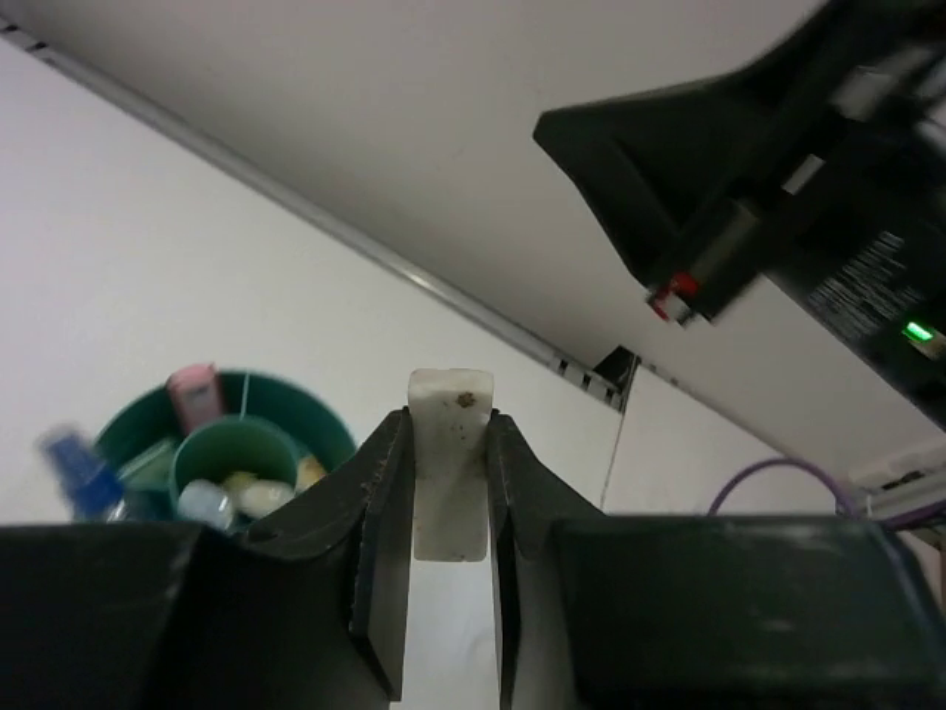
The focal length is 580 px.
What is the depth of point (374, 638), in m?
0.09
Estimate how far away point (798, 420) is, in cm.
60.4
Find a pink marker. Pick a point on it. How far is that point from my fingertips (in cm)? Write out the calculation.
Where the fingertips would meet: pixel (452, 427), depth ≈ 14.9 cm
Pink marker: pixel (195, 391), depth ≈ 31.5 cm
Forward = object depth − fingertip depth = 31.5 − 14.9 = 16.6 cm
Right of the fingertips ≈ -14.8 cm
Down from the fingertips ≈ 0.1 cm
Distance = √(forward² + right² + down²) = √(16.6² + (-14.8)² + 0.1²) = 22.2 cm
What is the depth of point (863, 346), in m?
0.15
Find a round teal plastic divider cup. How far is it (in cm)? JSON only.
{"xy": [231, 444], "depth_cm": 32.0}
